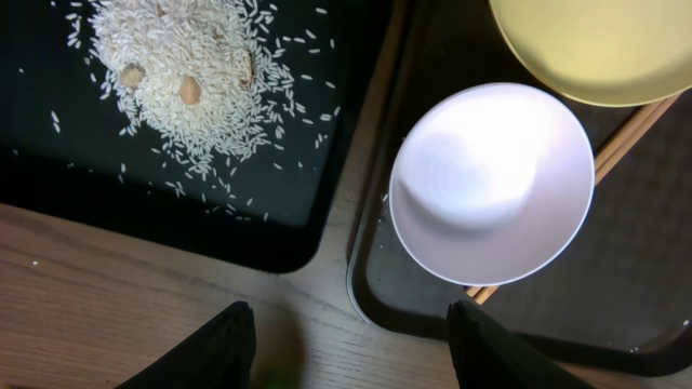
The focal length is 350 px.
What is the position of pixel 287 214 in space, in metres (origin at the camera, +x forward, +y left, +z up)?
(0.247, 0.043, -0.013)

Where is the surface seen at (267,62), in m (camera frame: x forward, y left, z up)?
(0.221, 0.051, 0.084)

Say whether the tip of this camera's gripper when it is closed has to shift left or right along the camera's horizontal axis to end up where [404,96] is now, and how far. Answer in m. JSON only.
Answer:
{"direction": "right", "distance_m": 0.038}

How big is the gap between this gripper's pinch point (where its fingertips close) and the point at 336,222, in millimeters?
159

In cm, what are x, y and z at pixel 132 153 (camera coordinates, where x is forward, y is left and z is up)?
(23.3, 14.5, 2.8)

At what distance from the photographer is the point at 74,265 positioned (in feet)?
0.833

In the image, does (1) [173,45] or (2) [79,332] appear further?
(2) [79,332]

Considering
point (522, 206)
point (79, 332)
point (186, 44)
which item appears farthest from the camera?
point (79, 332)

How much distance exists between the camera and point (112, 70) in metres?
0.218

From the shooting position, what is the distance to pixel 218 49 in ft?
0.708

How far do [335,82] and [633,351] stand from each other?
324 mm

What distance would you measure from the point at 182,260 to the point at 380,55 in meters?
0.201

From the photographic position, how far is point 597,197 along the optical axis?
0.830 ft

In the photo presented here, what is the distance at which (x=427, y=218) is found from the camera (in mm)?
248

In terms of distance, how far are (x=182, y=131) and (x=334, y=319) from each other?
176mm

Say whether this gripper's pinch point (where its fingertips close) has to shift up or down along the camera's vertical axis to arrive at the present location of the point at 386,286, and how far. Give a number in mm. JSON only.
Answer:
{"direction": "down", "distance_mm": 35}

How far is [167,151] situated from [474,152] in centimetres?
20.6

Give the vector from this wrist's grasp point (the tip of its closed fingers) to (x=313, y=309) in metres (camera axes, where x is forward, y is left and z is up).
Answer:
(0.176, 0.027, -0.055)

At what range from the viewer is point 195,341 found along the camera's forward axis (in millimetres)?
70

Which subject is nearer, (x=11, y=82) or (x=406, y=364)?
(x=11, y=82)

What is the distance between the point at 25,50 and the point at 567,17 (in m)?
0.338

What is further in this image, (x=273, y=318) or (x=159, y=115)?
(x=273, y=318)

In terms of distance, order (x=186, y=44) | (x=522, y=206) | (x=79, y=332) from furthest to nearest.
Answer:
1. (x=79, y=332)
2. (x=522, y=206)
3. (x=186, y=44)

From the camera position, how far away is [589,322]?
0.281 metres

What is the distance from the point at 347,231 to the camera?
255mm

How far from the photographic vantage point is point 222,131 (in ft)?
0.757

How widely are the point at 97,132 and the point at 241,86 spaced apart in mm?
100
